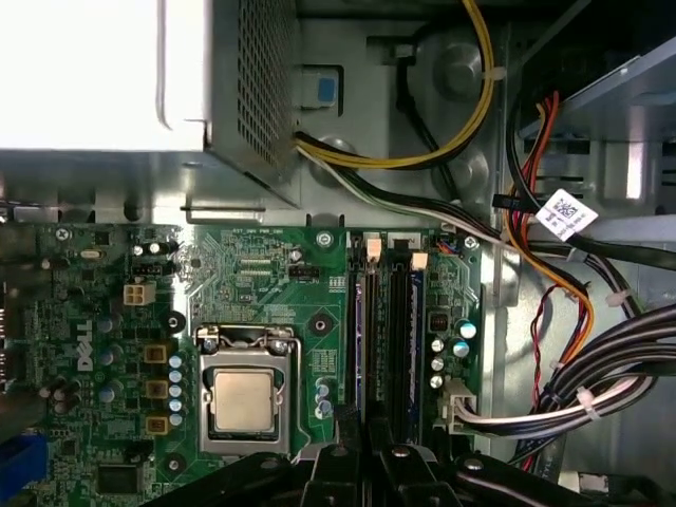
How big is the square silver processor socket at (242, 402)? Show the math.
Physical span ≈ 3.3 cm
Edges: (242, 369), (242, 432)
Apparent span = 432 − 369 = 63 px
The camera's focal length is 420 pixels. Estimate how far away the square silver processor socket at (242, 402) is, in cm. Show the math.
Depth = focal length × physical span ÷ apparent span = 420 × 3.3 ÷ 63 = 22.0 cm
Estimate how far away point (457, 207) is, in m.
0.204
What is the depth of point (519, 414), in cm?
22.5
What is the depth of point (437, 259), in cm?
20.9
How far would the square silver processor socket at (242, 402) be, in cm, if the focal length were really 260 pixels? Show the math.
Depth = focal length × physical span ÷ apparent span = 260 × 3.3 ÷ 63 = 13.6 cm
